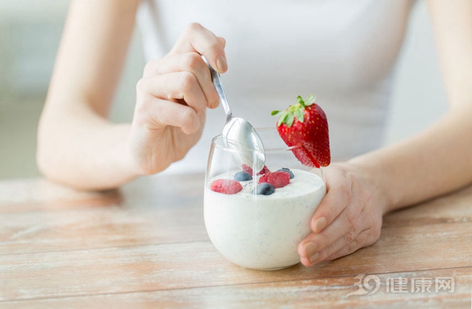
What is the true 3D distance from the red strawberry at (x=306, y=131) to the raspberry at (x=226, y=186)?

Best guess: 6.6 cm.

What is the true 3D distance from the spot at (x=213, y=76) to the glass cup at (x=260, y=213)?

Best guess: 13.3 cm.

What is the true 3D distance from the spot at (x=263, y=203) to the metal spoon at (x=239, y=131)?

Best guess: 7.2 cm.

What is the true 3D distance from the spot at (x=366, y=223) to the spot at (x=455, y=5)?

Best guess: 32.6 cm.

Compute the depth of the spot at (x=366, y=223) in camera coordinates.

60.6 cm.

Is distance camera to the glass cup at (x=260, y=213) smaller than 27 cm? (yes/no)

No.

